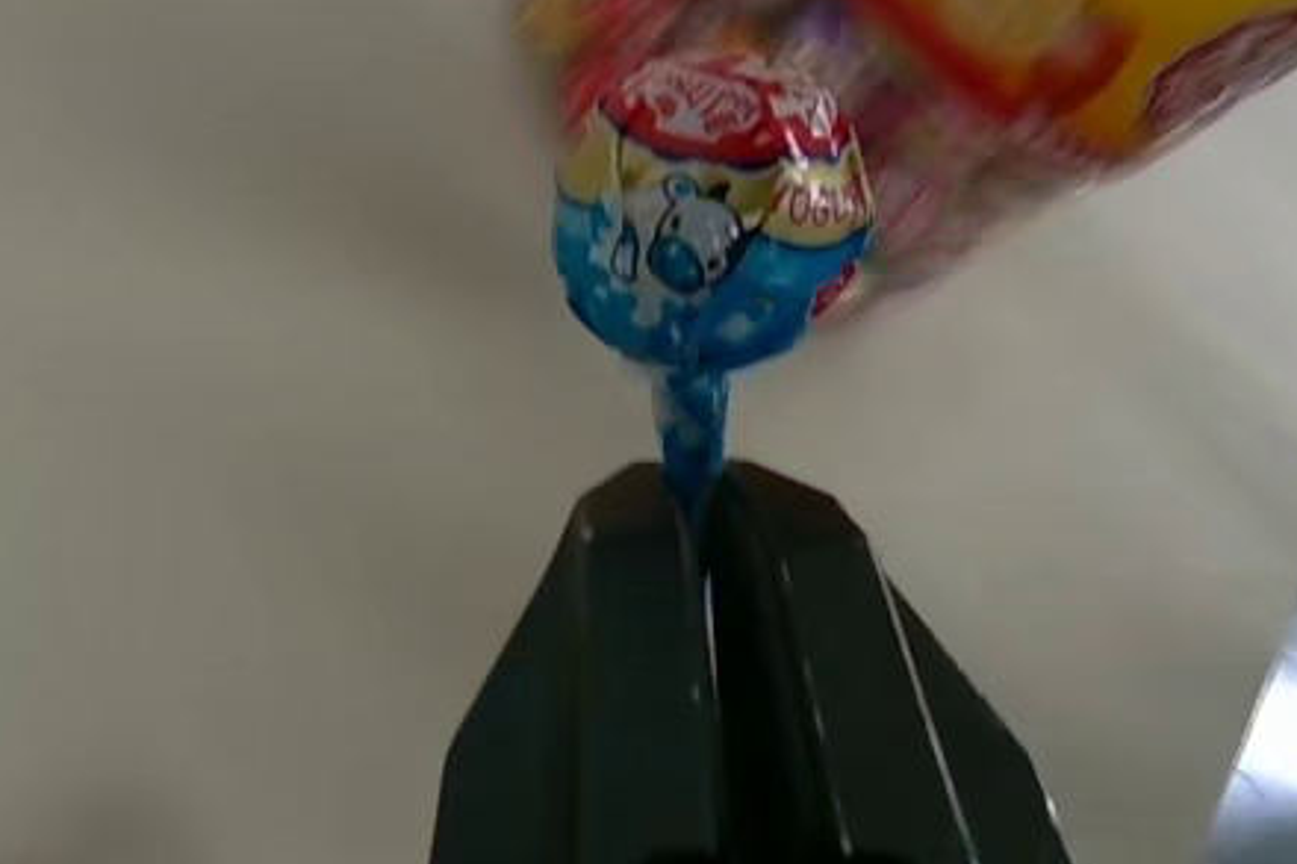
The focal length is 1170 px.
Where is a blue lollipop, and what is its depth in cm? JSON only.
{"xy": [714, 210], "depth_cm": 9.2}
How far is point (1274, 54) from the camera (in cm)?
18.6
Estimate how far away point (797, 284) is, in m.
0.092
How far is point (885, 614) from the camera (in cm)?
7.5
